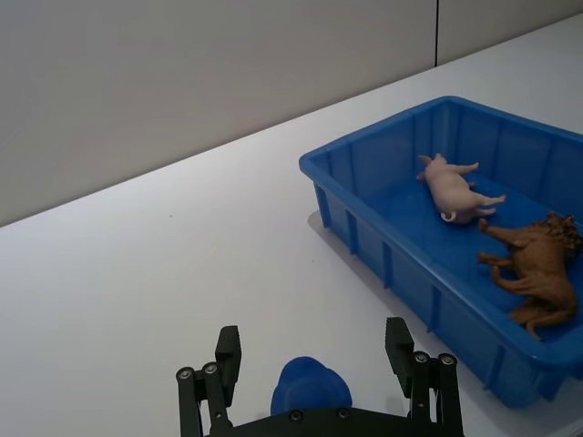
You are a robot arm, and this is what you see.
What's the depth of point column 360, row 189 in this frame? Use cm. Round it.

The camera is 36 cm from point column 360, row 189.

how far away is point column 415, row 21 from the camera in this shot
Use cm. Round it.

Approximately 58 cm.

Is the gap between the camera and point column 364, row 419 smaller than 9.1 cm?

no

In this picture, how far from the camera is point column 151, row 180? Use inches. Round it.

About 19 in.

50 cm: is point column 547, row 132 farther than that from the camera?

no

